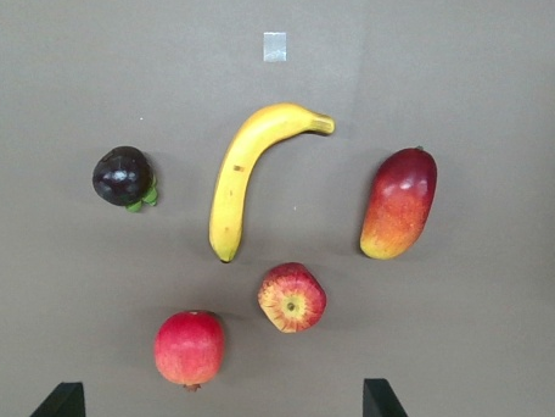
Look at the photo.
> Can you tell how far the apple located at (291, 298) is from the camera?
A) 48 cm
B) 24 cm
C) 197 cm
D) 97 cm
A
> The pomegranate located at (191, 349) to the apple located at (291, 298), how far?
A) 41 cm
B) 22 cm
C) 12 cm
C
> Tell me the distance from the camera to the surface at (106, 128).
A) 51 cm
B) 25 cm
A
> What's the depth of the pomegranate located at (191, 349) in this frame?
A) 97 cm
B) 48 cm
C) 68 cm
B
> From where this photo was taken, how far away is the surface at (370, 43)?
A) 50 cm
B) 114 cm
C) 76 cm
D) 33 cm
A
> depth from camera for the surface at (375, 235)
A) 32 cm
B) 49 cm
B
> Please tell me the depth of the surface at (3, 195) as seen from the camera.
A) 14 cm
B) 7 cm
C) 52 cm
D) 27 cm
C
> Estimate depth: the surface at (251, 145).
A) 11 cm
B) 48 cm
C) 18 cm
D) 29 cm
B
